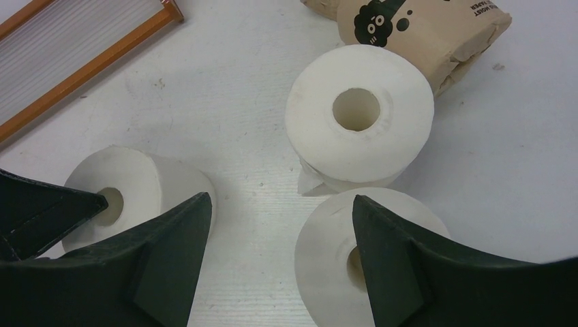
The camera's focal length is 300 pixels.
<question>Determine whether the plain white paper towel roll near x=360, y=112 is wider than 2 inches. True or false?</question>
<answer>True</answer>
